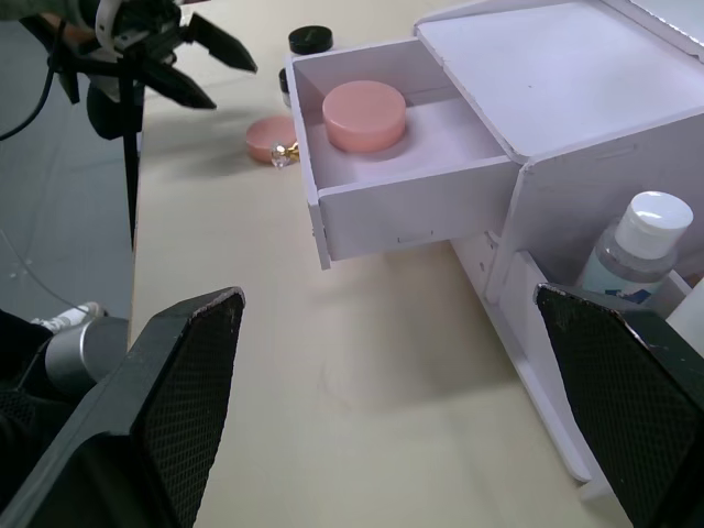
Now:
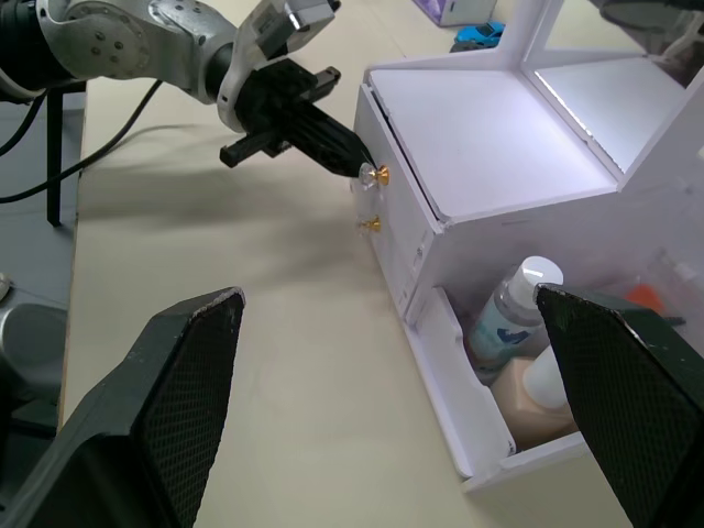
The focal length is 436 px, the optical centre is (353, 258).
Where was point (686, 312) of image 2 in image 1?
out of view
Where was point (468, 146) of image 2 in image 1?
[541, 82]
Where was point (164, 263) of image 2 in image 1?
[221, 261]
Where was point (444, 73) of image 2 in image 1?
[504, 15]
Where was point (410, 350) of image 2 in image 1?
[495, 333]
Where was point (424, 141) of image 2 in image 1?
[487, 83]
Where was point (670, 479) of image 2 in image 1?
on the gripper
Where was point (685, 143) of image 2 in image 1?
out of view
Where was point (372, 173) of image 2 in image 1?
moved
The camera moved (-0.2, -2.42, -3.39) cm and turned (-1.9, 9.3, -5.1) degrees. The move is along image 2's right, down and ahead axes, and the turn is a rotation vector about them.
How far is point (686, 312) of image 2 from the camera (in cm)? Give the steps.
In image 1: out of view, so can't triangulate
Estimated depth ≈ 29.4 cm
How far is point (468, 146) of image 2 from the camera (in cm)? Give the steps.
In image 1: (541, 82)
Lens distortion: small
Without the rotation = (541, 82) rotated by (1.9, -9.3, 5.1) degrees = (478, 89)
Parallax in y = 89 − 146 = -57 px
Pixels from centre = 89 − 258 = -169 px
Depth = (focal length × move down − pixels from centre × move ahead) / parallax = (436 × (-2.42) − (-169) × (-3.39)) / (-57) = (-1055.12 − 572.91) / (-57) = -1628.03 / (-57) = 28.6 cm
